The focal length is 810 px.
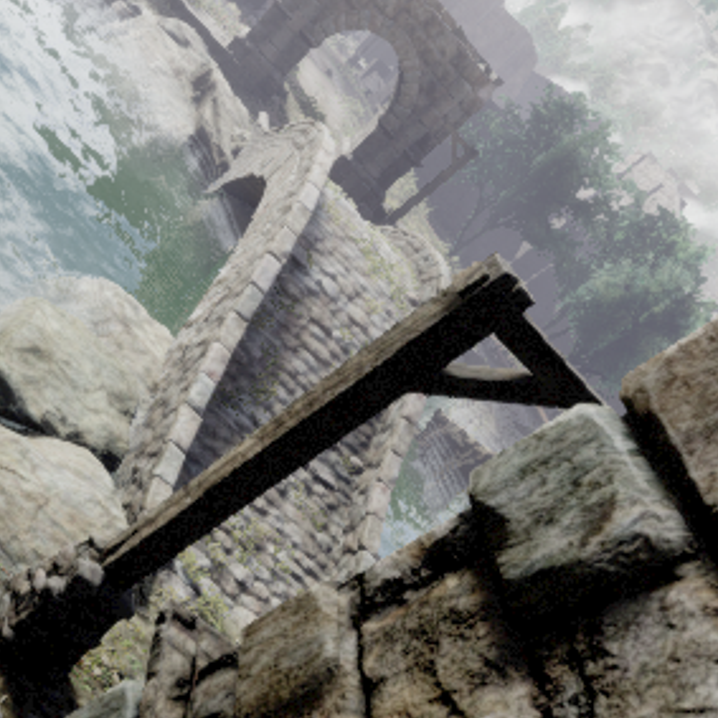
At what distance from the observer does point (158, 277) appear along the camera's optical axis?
62.2 ft

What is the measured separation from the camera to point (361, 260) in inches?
665

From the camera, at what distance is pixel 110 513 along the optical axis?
890cm

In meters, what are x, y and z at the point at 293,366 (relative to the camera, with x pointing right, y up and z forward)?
(-1.19, -0.15, 14.09)

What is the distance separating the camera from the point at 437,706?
2.66 meters

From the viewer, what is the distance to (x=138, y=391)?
484 inches

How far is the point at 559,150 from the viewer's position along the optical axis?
37.6 meters

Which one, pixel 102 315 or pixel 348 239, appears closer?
pixel 102 315

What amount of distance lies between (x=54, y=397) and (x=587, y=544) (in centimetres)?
854

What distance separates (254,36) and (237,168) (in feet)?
31.5

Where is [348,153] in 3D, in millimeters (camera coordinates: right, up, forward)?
(-596, 7525, 31209)

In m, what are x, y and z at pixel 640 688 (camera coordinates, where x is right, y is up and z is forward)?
(0.72, -0.88, 2.30)

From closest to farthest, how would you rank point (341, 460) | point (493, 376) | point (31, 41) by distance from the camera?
point (493, 376) → point (341, 460) → point (31, 41)

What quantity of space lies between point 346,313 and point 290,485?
12.8 ft

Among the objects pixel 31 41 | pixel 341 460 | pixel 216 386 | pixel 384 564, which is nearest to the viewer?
pixel 384 564

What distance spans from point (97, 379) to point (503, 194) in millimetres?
29504

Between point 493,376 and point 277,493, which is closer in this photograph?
point 493,376

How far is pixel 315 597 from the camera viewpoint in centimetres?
341

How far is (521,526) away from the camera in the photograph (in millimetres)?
2880

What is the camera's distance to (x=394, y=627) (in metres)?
3.04

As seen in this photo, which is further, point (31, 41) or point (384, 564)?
point (31, 41)

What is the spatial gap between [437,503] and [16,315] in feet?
57.7

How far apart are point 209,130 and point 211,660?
849 inches
